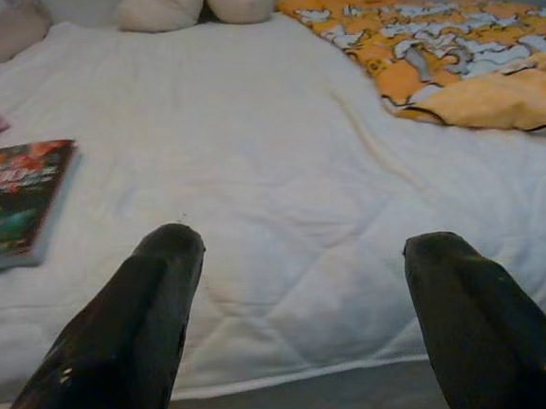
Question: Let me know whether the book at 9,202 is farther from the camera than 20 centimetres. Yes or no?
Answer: Yes.

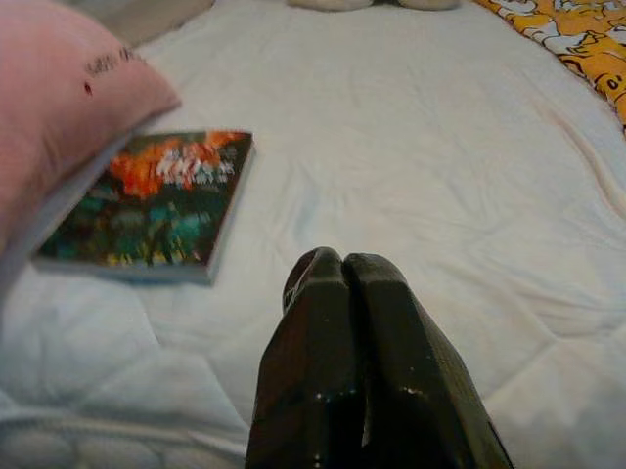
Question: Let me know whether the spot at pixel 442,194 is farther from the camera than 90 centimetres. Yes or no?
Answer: No.

